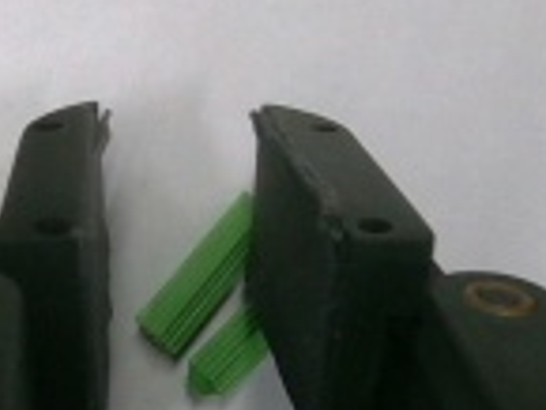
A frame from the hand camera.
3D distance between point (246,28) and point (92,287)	0.059 m
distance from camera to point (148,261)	0.109 m
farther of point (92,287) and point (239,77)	point (239,77)
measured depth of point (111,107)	0.113 m
